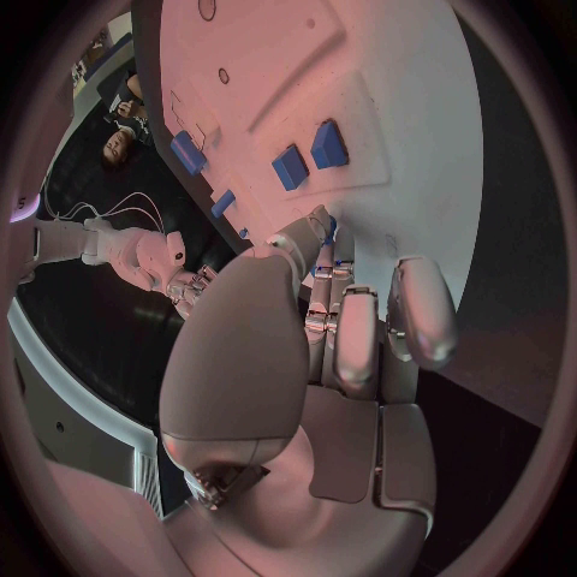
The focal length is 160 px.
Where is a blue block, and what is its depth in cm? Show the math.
Location: (289, 167)
Endpoints: (282, 153), (299, 183)
Size in the image = √((299 - 282)² + (183 - 153)²) = 34 px
Real size ≈ 2.2 cm
Distance from the camera = focal length × real size / size in the image = 160 × 2.2 / 34 = 10.4 cm
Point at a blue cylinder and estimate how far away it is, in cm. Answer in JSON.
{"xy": [227, 198], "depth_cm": 21.8}
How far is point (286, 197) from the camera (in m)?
0.167
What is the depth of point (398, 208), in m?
0.091
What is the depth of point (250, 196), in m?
0.215
